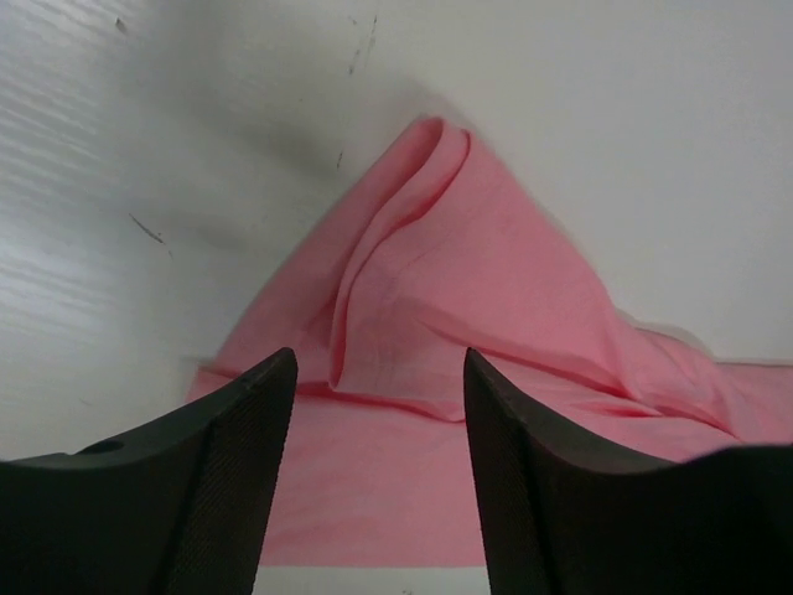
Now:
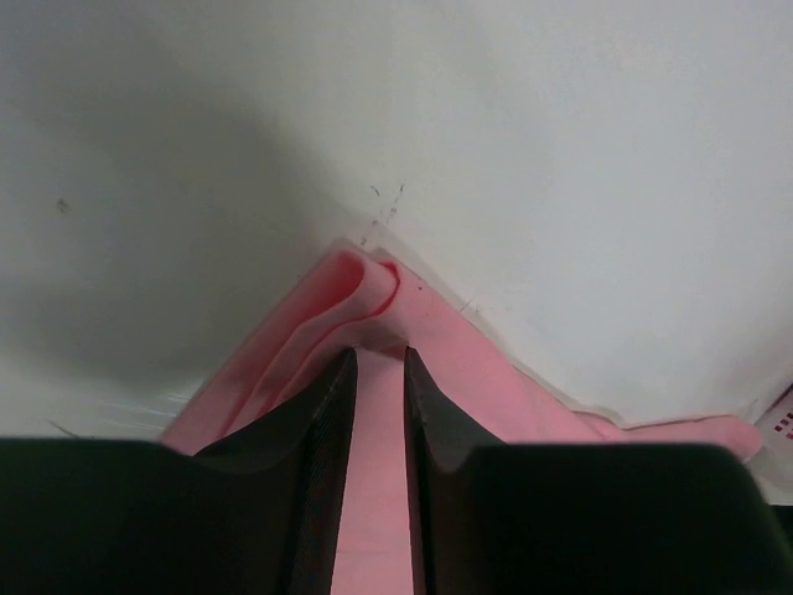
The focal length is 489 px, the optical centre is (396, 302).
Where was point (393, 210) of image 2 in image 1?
[375, 39]
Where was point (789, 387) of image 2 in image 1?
out of view
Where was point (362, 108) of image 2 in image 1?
out of view
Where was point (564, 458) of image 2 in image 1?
on the gripper
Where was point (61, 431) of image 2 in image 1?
[137, 224]
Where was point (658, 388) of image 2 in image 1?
[742, 291]
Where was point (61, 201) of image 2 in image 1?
[119, 18]
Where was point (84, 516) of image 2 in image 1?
on the gripper
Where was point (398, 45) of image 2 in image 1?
out of view
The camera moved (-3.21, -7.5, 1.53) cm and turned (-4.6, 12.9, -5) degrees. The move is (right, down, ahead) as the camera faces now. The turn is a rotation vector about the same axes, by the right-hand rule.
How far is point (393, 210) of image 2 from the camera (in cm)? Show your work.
In image 1: (375, 39)
Lens distortion: small
Corrected for the turn = (375, 39) rotated by (4.6, -12.9, 5) degrees = (285, -29)
Shift in y = -29 - 210 = -239 px
Pixels from centre = -29 - 302 = -331 px
Depth = (focal length * move down - pixels from centre * move ahead) / shift = (489 * (-7.5) - (-331) * 1.53) / (-239) = (-3667.5 - (-506.43)) / (-239) = -3161.07 / (-239) = 13.2 cm
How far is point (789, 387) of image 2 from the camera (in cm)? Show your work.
In image 1: out of view, so can't triangulate
Estimated depth ~ 59.6 cm
